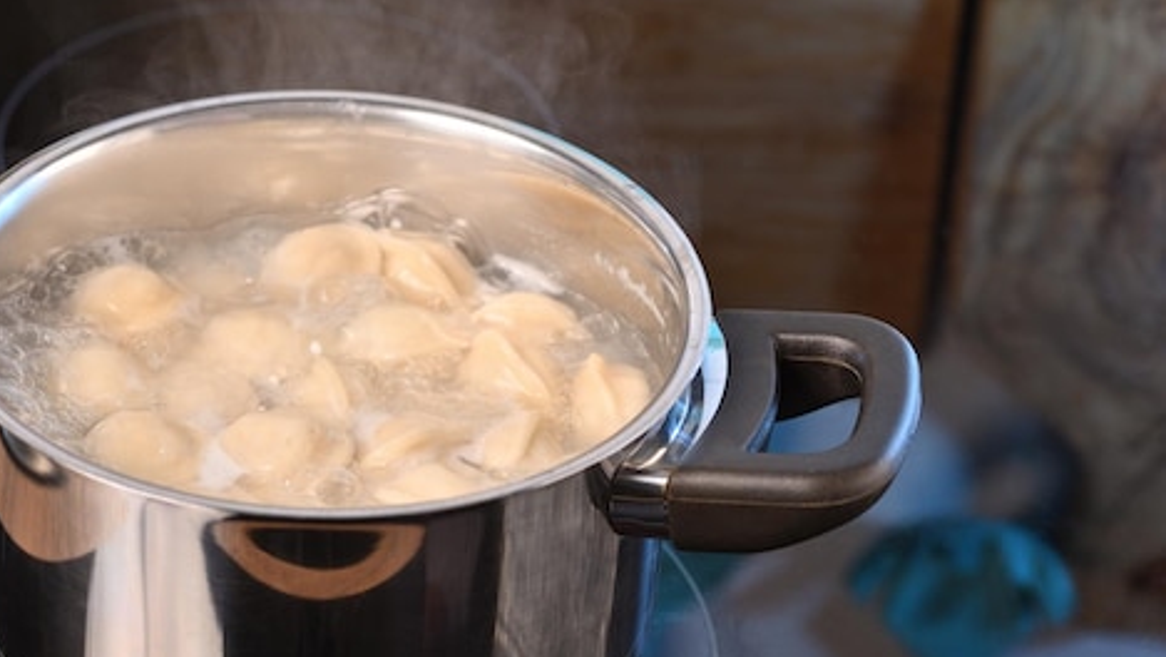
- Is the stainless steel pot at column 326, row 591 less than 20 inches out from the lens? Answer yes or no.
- no
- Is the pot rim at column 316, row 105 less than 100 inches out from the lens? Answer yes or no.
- yes
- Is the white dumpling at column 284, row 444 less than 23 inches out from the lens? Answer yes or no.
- no
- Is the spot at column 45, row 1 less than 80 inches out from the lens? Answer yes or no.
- yes
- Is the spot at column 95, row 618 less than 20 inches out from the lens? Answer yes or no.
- no
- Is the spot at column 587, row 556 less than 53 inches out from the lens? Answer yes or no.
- yes
